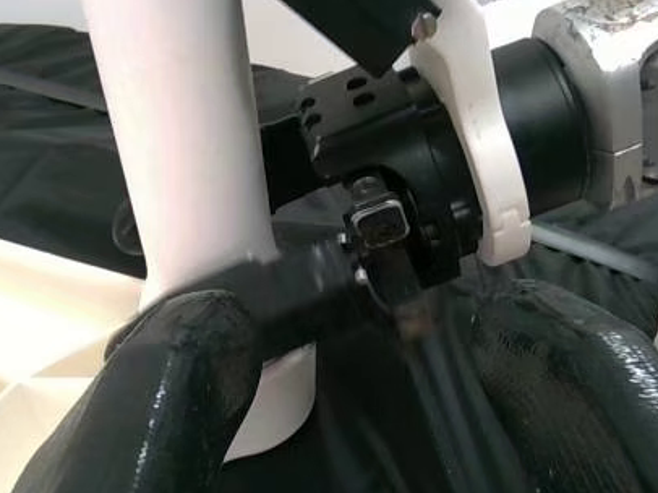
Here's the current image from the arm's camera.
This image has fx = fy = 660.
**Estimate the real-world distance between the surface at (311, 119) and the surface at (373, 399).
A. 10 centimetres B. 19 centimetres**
A. 10 centimetres

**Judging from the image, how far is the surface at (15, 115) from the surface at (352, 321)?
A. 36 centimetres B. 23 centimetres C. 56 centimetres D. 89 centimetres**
A. 36 centimetres

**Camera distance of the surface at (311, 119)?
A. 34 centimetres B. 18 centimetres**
B. 18 centimetres

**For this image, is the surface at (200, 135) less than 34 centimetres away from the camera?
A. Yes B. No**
A. Yes

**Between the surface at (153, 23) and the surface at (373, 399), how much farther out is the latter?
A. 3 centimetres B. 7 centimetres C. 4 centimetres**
B. 7 centimetres

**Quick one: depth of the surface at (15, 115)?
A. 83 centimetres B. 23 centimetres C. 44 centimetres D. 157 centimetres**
C. 44 centimetres

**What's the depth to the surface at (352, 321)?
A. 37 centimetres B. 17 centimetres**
B. 17 centimetres

